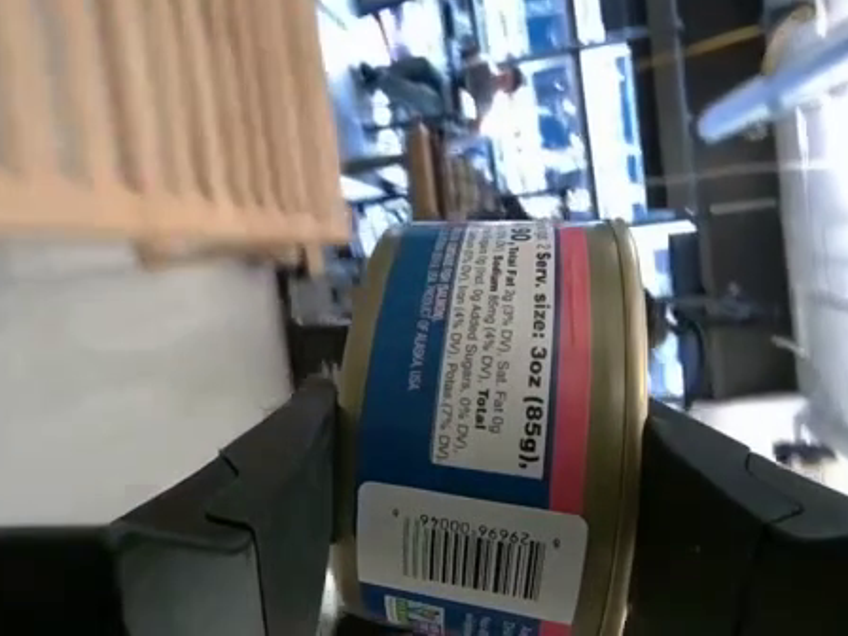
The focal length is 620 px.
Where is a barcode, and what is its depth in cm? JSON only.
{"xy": [483, 561], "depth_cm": 8.9}
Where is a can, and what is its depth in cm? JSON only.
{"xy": [493, 381], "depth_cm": 8.9}
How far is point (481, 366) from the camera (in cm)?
8.9
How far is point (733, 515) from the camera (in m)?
0.061
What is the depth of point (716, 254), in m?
4.073
